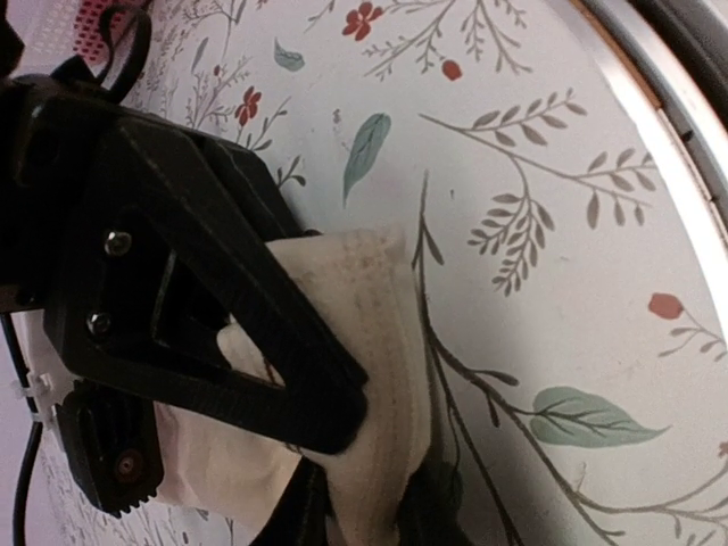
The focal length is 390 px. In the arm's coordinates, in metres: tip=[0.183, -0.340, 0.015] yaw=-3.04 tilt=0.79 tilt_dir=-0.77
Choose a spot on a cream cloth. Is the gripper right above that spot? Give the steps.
Cream cloth: pixel (375, 284)
Where the gripper would land: (362, 463)
Gap right in the picture: about 0.014 m
Gap up in the picture: about 0.046 m
Picture right, in the arm's axes = (cos(yaw), sin(yaw)) = (cos(-3.04), sin(-3.04)) = (-0.995, -0.101)
Picture up, in the arm's axes = (-sin(yaw), cos(yaw)) = (0.101, -0.995)
Move = gap right * picture right + gap up * picture up = 0.014 * (-0.995, -0.101) + 0.046 * (0.101, -0.995) = (-0.009, -0.047) m
New position = tip + move = (0.183, -0.340) + (-0.009, -0.047) = (0.174, -0.387) m
Length of the move = sqrt((-0.009)^2 + (-0.047)^2) = 0.048 m
Lined up (within 0.02 m)? 0.048 >= 0.02, so no
